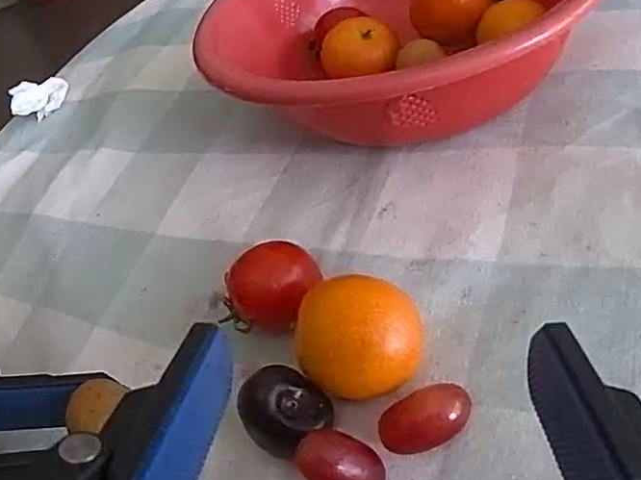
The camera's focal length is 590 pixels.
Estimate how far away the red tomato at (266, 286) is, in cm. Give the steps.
Real size ≈ 3.2 cm
Endpoints: (244, 322), (294, 243)
Size in pixels = sqrt((294 - 244)^2 + (322 - 243)^2) = 93 px
Distance from the camera = focal length * real size / size in pixels = 590 * 3.2 / 93 = 20.3 cm
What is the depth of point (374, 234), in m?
0.228
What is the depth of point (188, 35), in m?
0.413
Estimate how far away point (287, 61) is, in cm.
30.7
